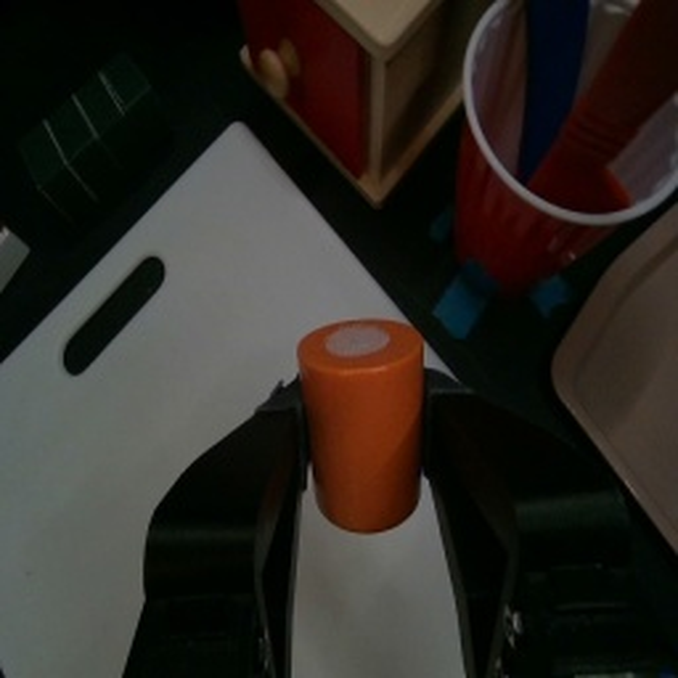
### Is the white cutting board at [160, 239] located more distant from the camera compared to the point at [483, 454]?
Yes

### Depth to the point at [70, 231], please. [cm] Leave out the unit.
30.4

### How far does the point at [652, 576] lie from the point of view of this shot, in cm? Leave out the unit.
22.9

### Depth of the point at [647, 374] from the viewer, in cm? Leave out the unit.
25.4

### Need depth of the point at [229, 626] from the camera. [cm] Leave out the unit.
6.8

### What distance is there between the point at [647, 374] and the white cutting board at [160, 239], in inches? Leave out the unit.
12.9

